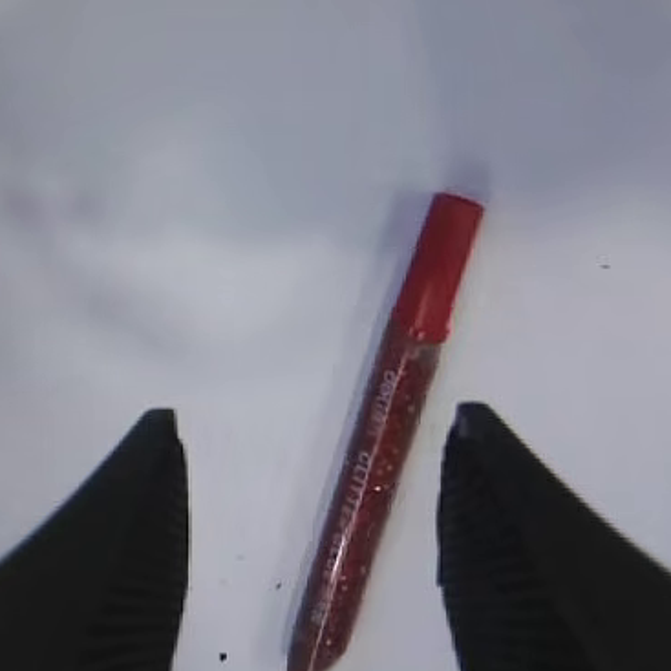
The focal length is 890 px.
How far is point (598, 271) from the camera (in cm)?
20.2
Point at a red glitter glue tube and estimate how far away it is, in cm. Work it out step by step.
Pixel: (415, 331)
Opposite edges: (350, 441), (404, 458)
Apparent size = √((404 - 350)² + (458 - 441)²) = 57 px
Actual size ≈ 1.3 cm
Distance from the camera = focal length × actual size / apparent size = 890 × 1.3 / 57 = 20.3 cm
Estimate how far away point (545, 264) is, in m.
0.20
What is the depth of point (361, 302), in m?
0.21
